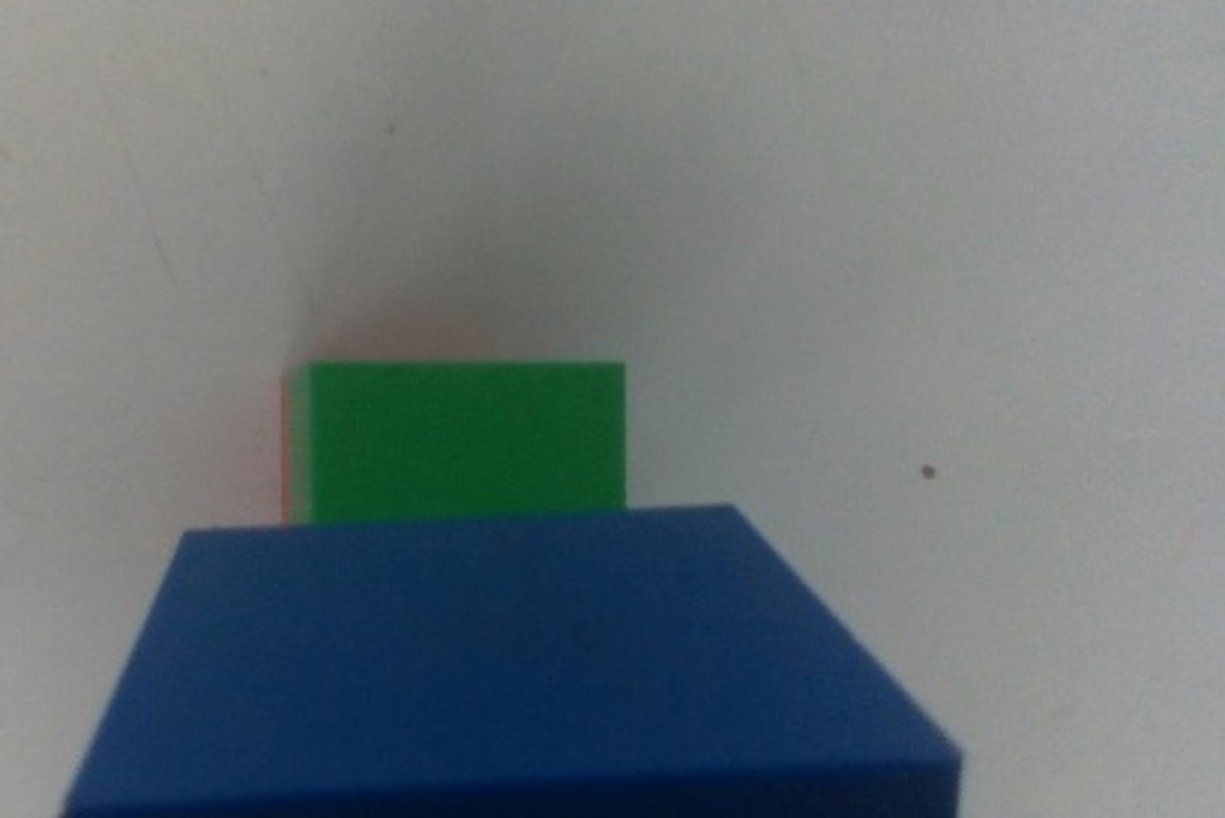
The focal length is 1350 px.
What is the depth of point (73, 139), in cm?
28.2
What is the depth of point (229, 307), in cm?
29.1
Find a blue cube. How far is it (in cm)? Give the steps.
Pixel: (504, 768)
Endpoints: (79, 771), (959, 771)
Size in pixels = 959 - 79 = 880 px
Physical size ≈ 6.1 cm
Depth = focal length · physical size / size in pixels = 1350 · 6.1 / 880 = 9.4 cm
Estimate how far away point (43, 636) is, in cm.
28.8
